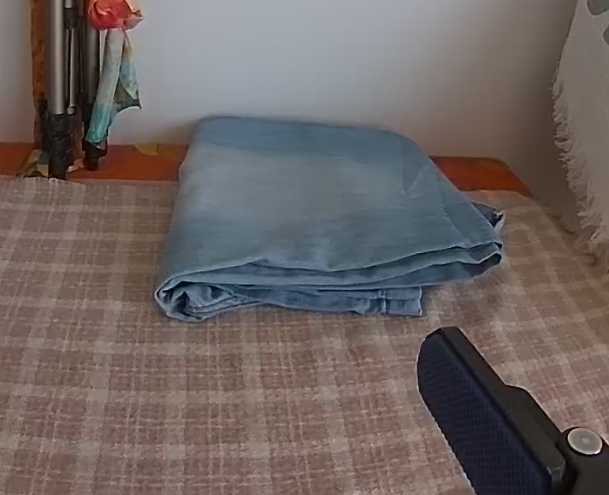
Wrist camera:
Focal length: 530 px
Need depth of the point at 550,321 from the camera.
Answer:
43.8 centimeters
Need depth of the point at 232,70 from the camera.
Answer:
52.8 centimeters
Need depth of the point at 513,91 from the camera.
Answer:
62.8 centimeters
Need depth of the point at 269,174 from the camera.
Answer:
46.8 centimeters
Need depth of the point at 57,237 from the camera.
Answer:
40.8 centimeters
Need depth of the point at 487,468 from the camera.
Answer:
8.5 centimeters
